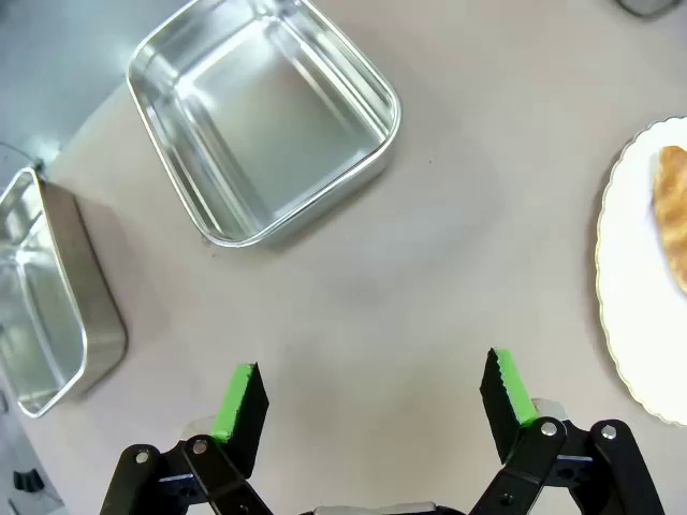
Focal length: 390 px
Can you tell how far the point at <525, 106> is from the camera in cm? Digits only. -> 22.9
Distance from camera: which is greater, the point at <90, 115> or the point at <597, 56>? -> point at <90, 115>
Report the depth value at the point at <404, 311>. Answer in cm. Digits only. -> 23.3
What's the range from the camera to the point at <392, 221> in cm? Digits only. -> 23.9
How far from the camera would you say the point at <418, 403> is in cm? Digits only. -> 22.7
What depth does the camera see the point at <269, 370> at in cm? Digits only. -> 24.5
